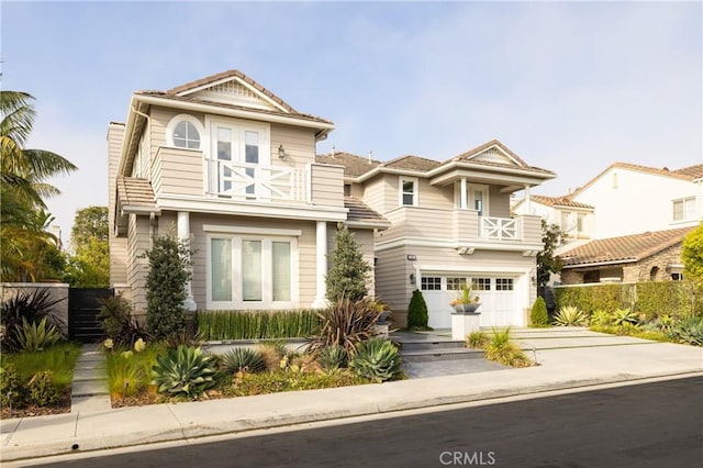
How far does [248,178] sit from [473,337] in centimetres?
724

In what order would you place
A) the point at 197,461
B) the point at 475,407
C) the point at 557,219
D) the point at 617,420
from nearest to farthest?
the point at 197,461 < the point at 617,420 < the point at 475,407 < the point at 557,219

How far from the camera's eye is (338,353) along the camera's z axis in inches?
502

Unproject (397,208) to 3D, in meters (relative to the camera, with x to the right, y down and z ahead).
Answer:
(1.69, -0.96, 22.09)

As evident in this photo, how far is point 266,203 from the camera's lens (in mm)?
15078

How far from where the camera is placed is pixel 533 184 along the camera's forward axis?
2375 cm

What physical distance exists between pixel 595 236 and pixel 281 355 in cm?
2785

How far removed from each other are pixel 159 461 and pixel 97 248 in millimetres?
27116

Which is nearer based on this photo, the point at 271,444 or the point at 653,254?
the point at 271,444

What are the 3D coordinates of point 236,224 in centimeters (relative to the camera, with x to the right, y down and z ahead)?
(-294, -24, 1525)

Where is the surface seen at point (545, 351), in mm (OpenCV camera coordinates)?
(5353, 3230, 16438)

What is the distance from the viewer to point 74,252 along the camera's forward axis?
36.4m

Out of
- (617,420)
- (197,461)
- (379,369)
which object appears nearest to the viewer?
(197,461)

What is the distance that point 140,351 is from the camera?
12195 mm

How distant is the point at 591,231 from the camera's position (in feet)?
117

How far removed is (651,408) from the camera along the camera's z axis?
961 centimetres

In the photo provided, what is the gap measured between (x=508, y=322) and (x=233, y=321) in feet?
42.4

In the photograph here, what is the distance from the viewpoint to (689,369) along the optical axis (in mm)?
14086

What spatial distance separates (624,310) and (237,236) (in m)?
14.6

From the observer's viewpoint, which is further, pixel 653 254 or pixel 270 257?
pixel 653 254

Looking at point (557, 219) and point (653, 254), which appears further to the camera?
point (557, 219)

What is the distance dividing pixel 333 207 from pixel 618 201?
24335 millimetres

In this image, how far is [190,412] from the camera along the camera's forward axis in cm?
952
